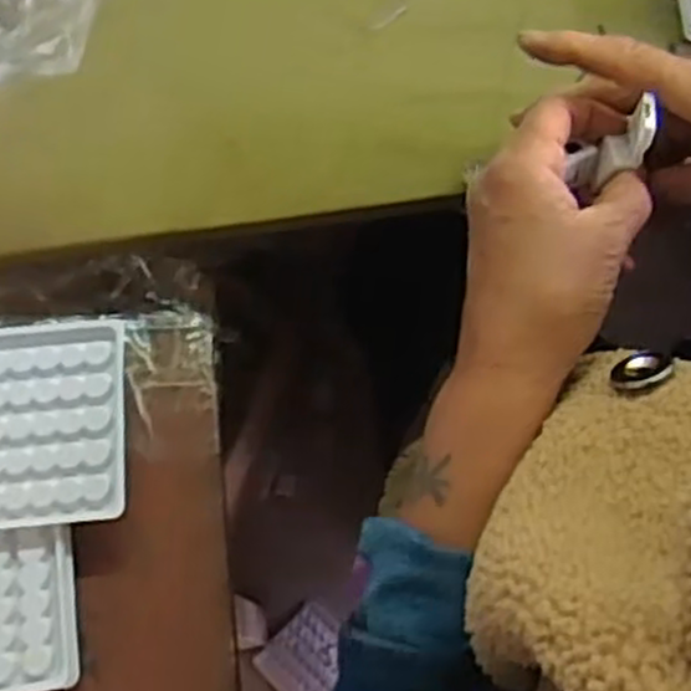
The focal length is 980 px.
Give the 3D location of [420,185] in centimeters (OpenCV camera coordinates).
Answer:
(3.7, -7.8, 47.1)

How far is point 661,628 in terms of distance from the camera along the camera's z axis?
0.228 metres

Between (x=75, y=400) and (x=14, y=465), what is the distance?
0.038m

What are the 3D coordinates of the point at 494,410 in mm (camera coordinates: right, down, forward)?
(57, 25, 372)

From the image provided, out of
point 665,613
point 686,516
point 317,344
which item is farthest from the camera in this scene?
point 317,344

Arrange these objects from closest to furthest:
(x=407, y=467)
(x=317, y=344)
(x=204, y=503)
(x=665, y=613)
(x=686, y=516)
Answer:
(x=686, y=516) → (x=665, y=613) → (x=204, y=503) → (x=407, y=467) → (x=317, y=344)

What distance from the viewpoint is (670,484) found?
1.032ft

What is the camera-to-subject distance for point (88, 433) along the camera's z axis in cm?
45.9

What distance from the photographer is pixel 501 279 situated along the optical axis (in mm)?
378

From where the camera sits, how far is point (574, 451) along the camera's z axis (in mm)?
341

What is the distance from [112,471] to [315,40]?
0.235 m

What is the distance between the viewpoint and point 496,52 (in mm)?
493

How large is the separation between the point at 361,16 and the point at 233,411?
29.20 inches

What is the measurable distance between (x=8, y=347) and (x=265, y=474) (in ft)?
2.396

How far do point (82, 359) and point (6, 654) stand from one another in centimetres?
13.1

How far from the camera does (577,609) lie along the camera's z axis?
0.244 m

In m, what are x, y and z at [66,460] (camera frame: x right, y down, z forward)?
(-0.125, 0.051, 0.456)

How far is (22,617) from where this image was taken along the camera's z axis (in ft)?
1.455

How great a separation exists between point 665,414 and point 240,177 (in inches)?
9.21

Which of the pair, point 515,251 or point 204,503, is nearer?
point 515,251

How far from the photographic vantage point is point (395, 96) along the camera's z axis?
486 mm

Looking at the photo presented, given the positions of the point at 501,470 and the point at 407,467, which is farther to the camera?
the point at 407,467

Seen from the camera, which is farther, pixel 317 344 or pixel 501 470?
pixel 317 344
